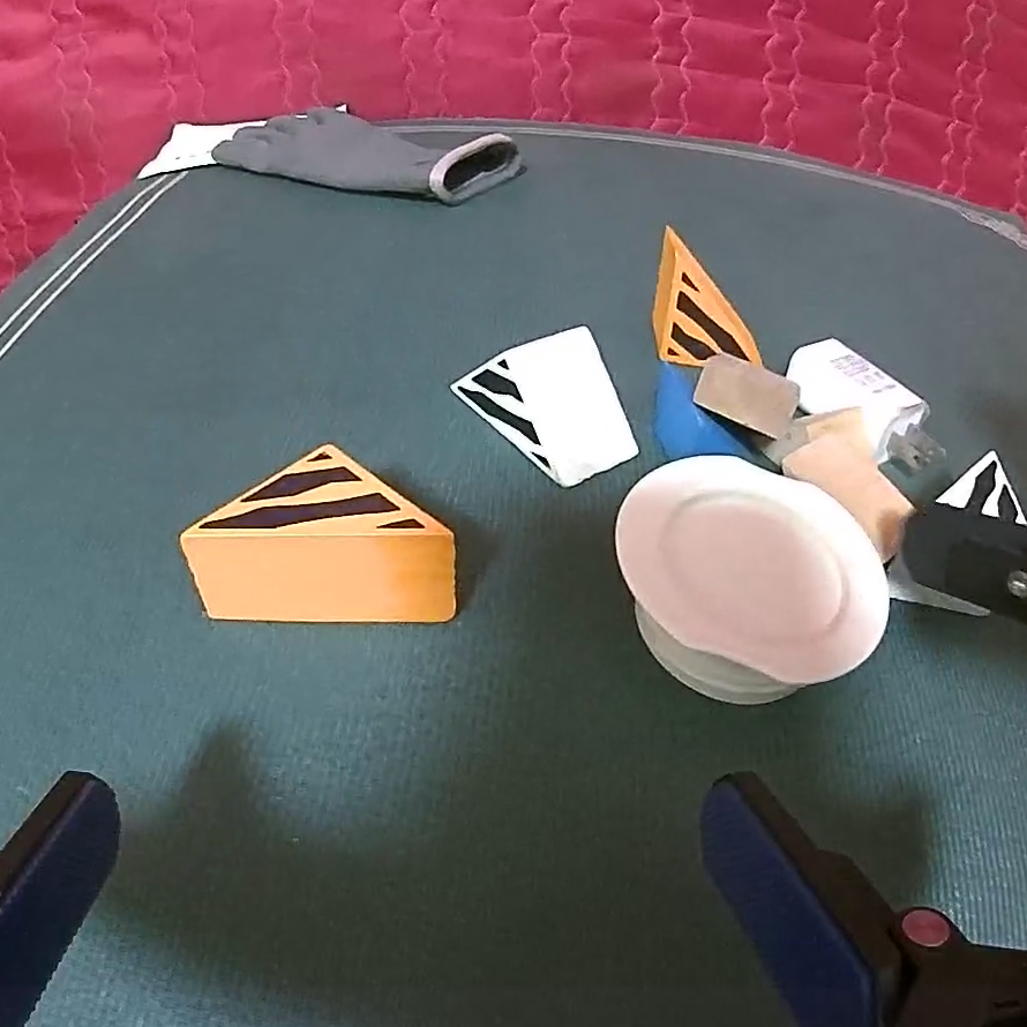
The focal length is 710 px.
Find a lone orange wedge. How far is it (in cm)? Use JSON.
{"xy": [323, 545], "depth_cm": 14.4}
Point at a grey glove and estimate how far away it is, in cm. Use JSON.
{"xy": [375, 158], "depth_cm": 35.4}
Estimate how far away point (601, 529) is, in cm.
18.0
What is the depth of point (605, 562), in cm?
17.3
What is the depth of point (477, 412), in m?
0.214
